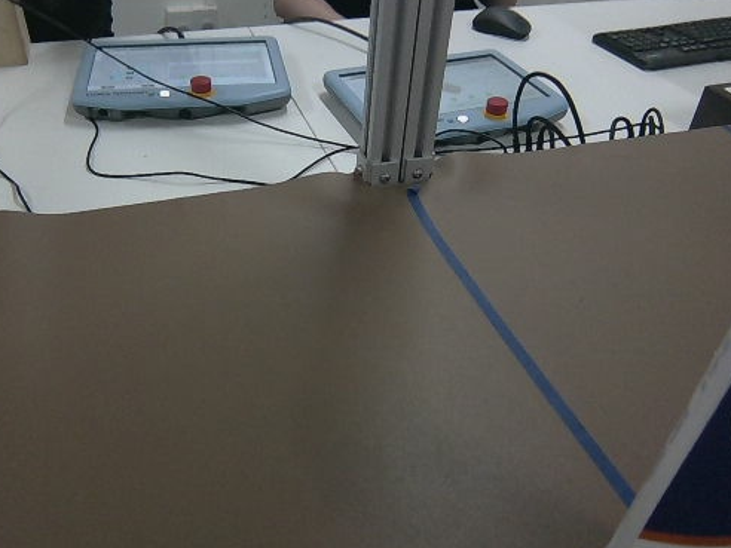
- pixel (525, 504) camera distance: 14 in
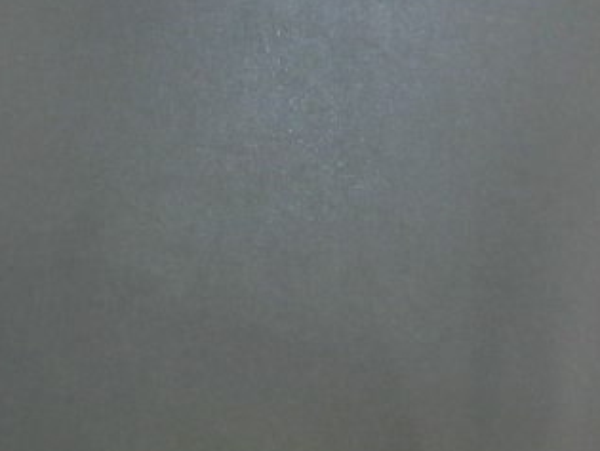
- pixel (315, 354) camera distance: 9 in
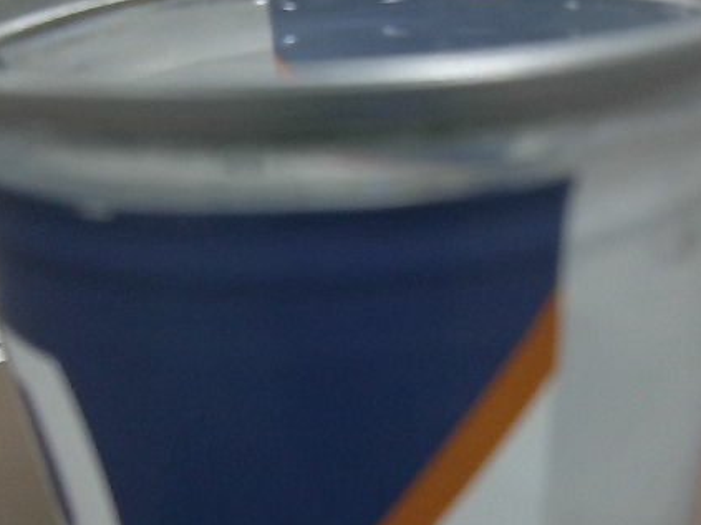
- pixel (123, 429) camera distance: 6 in
